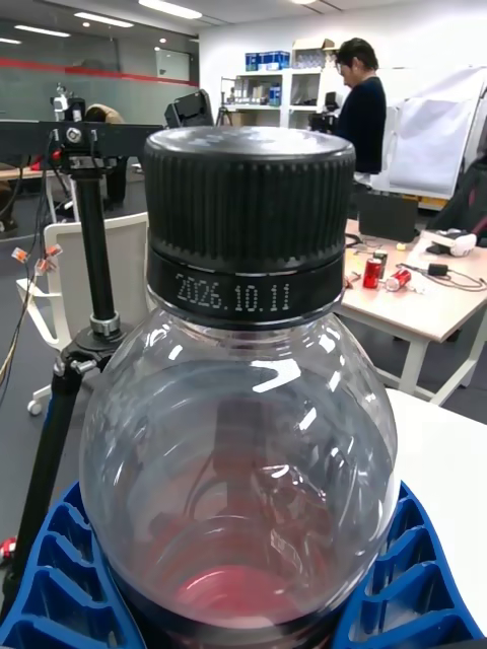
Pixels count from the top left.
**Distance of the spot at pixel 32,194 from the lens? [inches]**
Roughly 211.5 in

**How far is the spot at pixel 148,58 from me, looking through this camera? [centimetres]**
Roughly 634.9 cm

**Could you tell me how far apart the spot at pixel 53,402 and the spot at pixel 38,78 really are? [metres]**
Roughly 6.697 m

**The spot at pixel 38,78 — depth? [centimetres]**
Roughly 560.5 cm

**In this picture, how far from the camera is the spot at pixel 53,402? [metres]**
Roughly 0.625 m

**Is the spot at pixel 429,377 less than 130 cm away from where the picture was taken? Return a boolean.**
False

